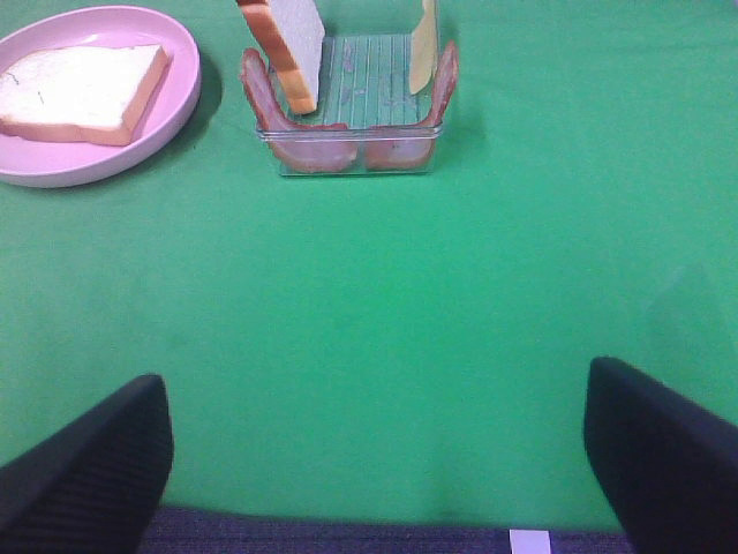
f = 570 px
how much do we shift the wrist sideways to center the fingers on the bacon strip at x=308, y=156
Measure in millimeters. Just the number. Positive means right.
-38
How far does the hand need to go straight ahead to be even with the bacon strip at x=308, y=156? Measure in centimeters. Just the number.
31.7
